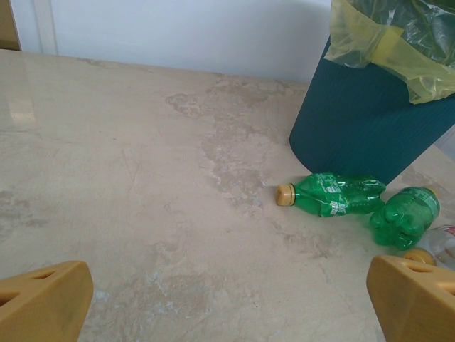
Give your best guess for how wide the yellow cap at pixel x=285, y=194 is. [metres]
0.026 metres
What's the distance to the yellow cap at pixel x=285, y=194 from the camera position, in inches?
15.0 inches
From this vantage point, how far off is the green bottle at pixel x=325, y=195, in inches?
15.1 inches
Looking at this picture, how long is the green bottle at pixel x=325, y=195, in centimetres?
15.4 centimetres
